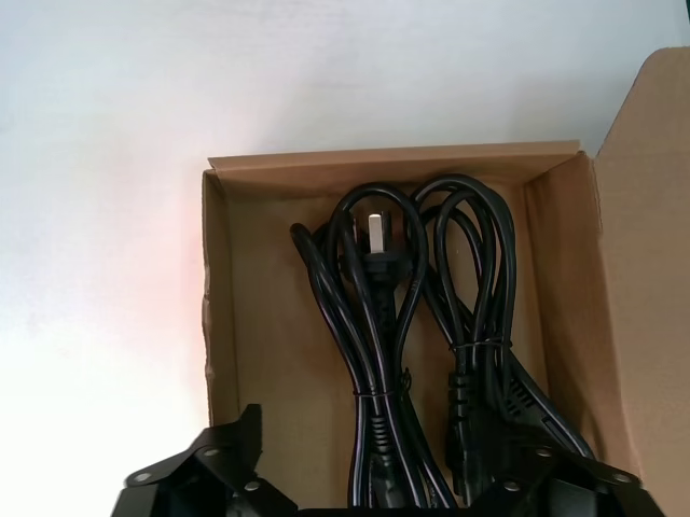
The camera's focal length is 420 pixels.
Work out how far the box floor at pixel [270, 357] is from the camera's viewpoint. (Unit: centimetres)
approx. 21.9 cm

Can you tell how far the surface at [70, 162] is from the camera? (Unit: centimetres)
approx. 22.3 cm

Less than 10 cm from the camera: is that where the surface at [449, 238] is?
no

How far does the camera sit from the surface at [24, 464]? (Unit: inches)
approx. 8.0 in

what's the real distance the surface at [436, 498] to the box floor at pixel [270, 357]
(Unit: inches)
approx. 4.1 in

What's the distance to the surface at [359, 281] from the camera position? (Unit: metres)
approx. 0.188 m

